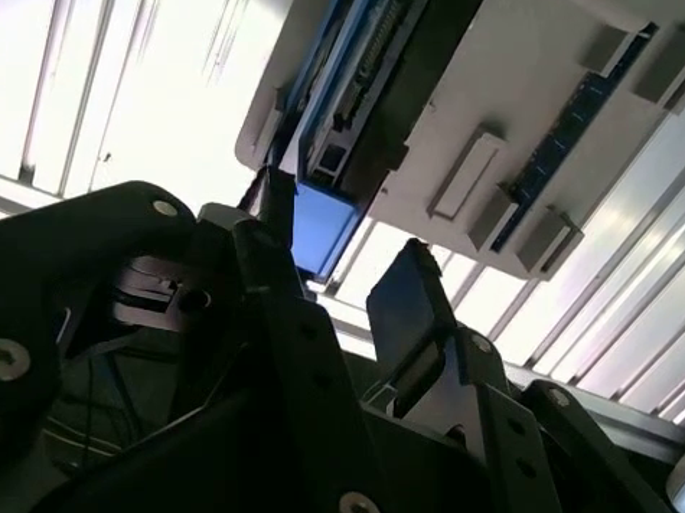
The disk seen at column 400, row 56 and pixel column 589, row 156: which is further from the camera?
pixel column 589, row 156
Pixel column 437, row 319 and the fixture seen at column 522, row 71: which is further from the camera?
fixture seen at column 522, row 71
Pixel column 382, row 130 and pixel column 677, row 136: which is further from the camera?
pixel column 677, row 136
Pixel column 82, row 218 and pixel column 439, row 68: which is further from the camera?
pixel column 439, row 68
How far into the scene is pixel column 228, row 293, counting from the camera, in cm?
11
